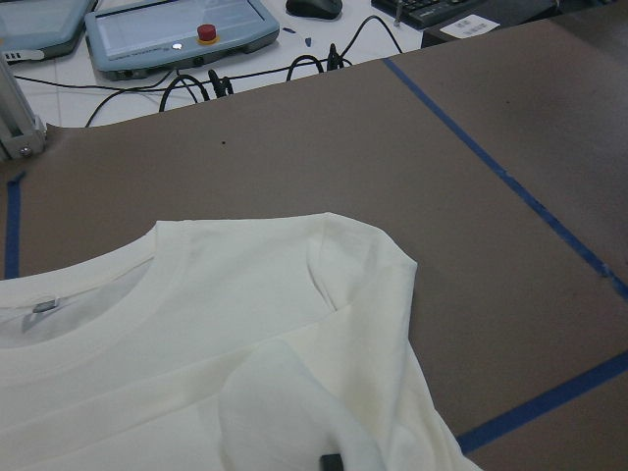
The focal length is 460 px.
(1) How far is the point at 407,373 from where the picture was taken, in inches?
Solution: I'd estimate 11.1 inches.
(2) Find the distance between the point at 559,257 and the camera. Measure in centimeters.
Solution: 33.9 centimeters from the camera.
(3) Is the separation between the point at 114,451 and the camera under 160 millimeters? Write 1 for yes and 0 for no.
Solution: 0
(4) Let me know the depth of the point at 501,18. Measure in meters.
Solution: It's 0.675 meters away.
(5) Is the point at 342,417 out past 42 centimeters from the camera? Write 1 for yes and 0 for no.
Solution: 0
